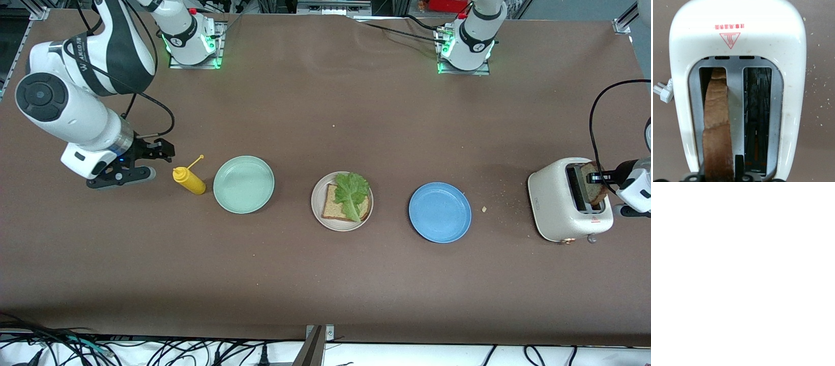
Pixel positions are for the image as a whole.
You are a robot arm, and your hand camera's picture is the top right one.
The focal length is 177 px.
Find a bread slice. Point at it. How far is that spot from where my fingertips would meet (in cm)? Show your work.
Where the fingertips would meet: at (724, 164), depth ~ 16.4 cm
Bread slice: at (718, 137), depth ~ 11.7 cm
Ahead = object depth - fingertip depth = 11.7 - 16.4 = -4.7 cm
Right of the fingertips ~ -0.1 cm
Down from the fingertips ~ -3.6 cm
Distance = sqrt(ahead**2 + right**2 + down**2) = sqrt((-4.7)**2 + (-0.1)**2 + (-3.6)**2) = 5.9 cm
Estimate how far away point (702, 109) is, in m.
0.179
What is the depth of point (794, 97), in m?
0.160
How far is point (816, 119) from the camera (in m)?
0.341
